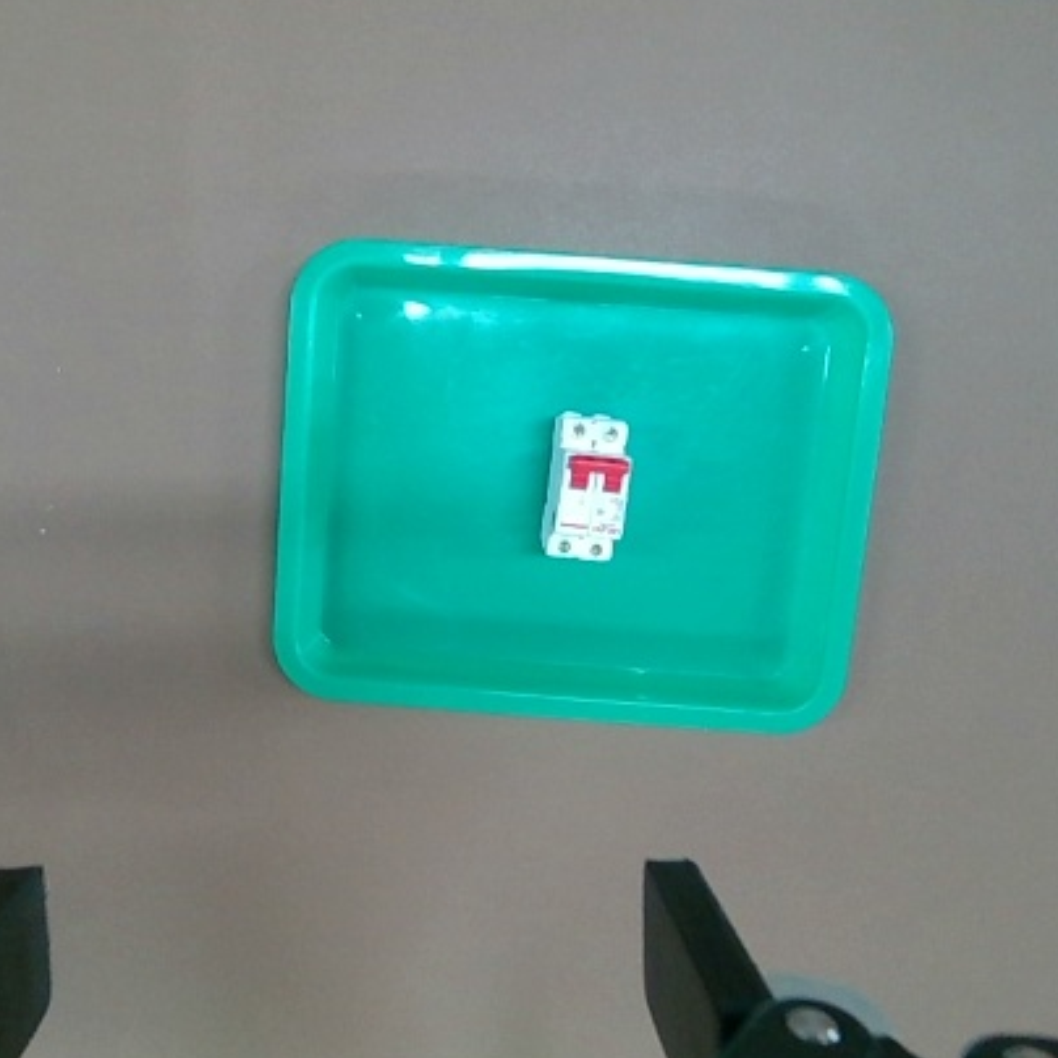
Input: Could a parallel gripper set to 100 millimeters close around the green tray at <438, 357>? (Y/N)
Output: N
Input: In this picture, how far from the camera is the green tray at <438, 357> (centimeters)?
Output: 59.1 centimeters
